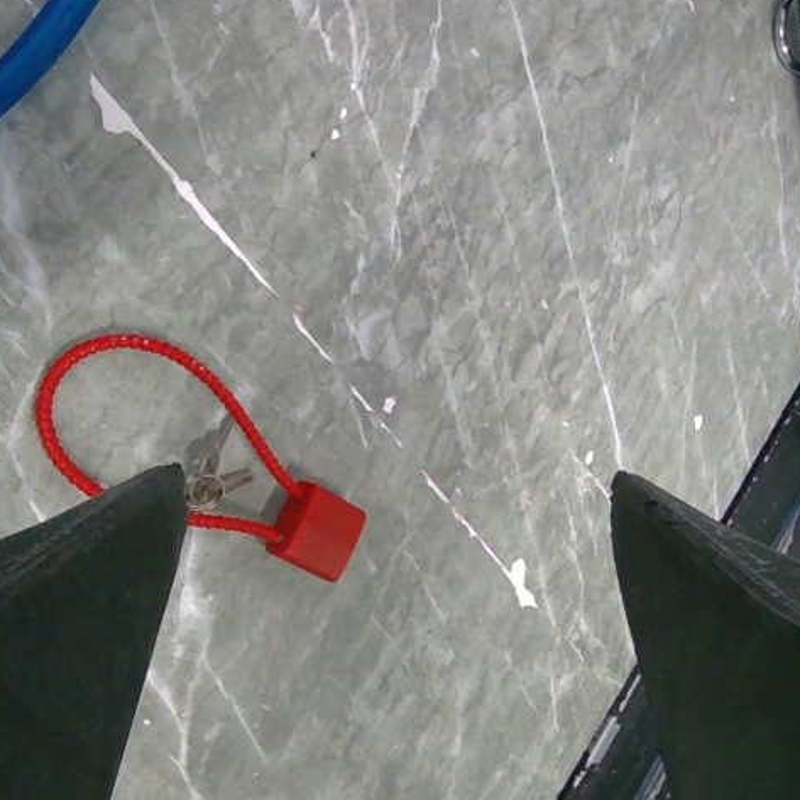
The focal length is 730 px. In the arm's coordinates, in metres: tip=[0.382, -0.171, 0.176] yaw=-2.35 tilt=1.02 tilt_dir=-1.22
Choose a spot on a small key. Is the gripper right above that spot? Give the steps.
Small key: at (210, 486)
Going straight down, the gripper lands at: (172, 436)
Gap right in the picture ~ 0.015 m
Gap up in the picture ~ -0.019 m
Picture right, in the arm's axes = (cos(yaw), sin(yaw)) = (cos(-2.35), sin(-2.35)) = (-0.703, -0.711)
Picture up, in the arm's axes = (-sin(yaw), cos(yaw)) = (0.711, -0.703)
Move = gap right * picture right + gap up * picture up = 0.015 * (-0.703, -0.711) + (-0.019) * (0.711, -0.703) = (-0.024, 0.003) m
New position = tip + move = (0.382, -0.171) + (-0.024, 0.003) = (0.358, -0.168) m
Distance to move = sqrt((-0.024)**2 + 0.003**2) = 0.024 m
Lined up (within 0.02 m)? 0.024 >= 0.02, so no
